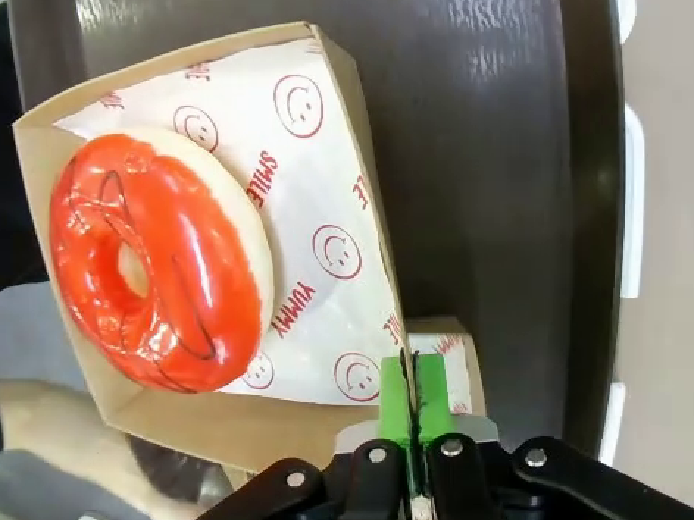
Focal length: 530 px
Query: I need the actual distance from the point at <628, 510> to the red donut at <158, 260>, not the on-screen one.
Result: Roughly 131 mm.
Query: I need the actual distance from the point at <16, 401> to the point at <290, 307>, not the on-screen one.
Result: Roughly 426 mm.
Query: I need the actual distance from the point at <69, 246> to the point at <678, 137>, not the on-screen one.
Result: Roughly 441 mm.
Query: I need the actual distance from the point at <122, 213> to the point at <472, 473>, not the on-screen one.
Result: Roughly 117 mm.
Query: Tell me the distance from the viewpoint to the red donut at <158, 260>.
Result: Roughly 145 mm.
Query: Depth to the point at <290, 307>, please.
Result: Roughly 172 mm.
